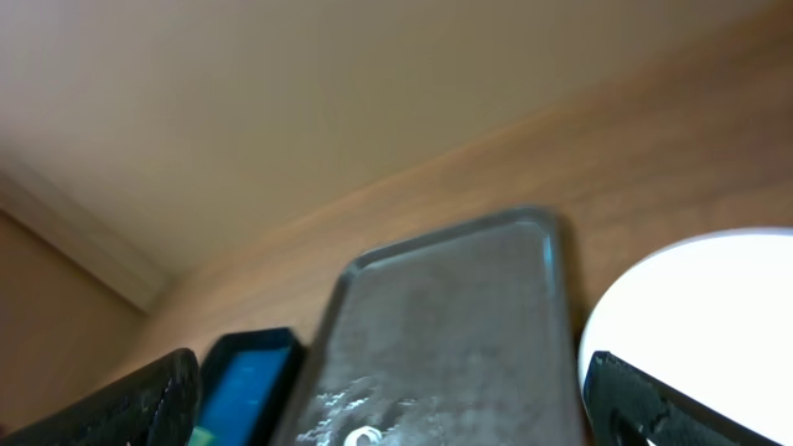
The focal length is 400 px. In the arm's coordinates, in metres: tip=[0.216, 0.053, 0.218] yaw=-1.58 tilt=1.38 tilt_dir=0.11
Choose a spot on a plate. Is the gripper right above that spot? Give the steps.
Plate: pixel (706, 297)
Where the gripper would land: below the image
Gap right in the image ≈ 0.115 m
Gap up in the image ≈ 0.130 m
Image right, in the arm's axes = (cos(yaw), sin(yaw)) = (cos(-1.58), sin(-1.58)) = (-0.009, -1.000)
Image up, in the arm's axes = (-sin(yaw), cos(yaw)) = (1.000, -0.009)
Move = gap right · image right + gap up · image up = 0.115 · (-0.009, -1.000) + 0.130 · (1.000, -0.009) = (0.129, -0.116) m
Target = tip + move = (0.216, 0.053) + (0.129, -0.116) = (0.345, -0.063) m
Distance to move = √(0.129² + (-0.116)²) = 0.173 m
Lined up (within 0.02 m)? 0.173 ≥ 0.02, so no
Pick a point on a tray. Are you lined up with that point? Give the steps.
Tray: pixel (459, 309)
Where the gripper would land: below the image
Gap right in the image ≈ -0.070 m
Gap up in the image ≈ 0.218 m
Image right, in the arm's axes = (cos(yaw), sin(yaw)) = (cos(-1.58), sin(-1.58)) = (-0.009, -1.000)
Image up, in the arm's axes = (-sin(yaw), cos(yaw)) = (1.000, -0.009)
Move = gap right · image right + gap up · image up = -0.070 · (-0.009, -1.000) + 0.218 · (1.000, -0.009) = (0.219, 0.068) m
Target = tip + move = (0.216, 0.053) + (0.219, 0.068) = (0.435, 0.121) m
Distance to move = √(0.219² + 0.068²) = 0.229 m
Lined up (within 0.02 m)? 0.229 ≥ 0.02, so no
